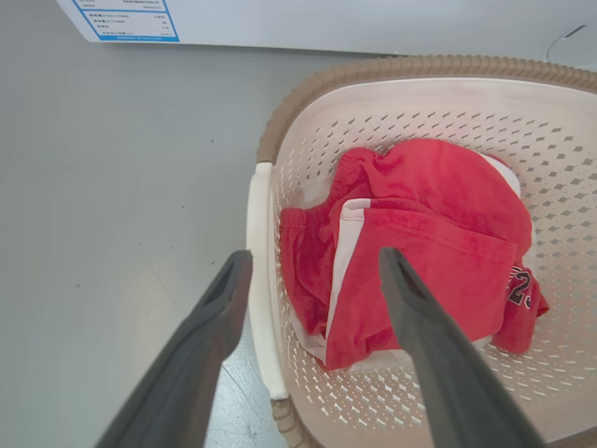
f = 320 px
i need the depth for the garment near x=439, y=247
No need to be exact.
0.22 m
Compute the depth of the basket near x=458, y=66 in camera coordinates. No need to be exact.
0.17 m
Range to the point at x=488, y=178? No need to be exact.
0.25 m
How far is the point at x=100, y=348 from me, looking through this camera? No need to be exact.
0.29 m
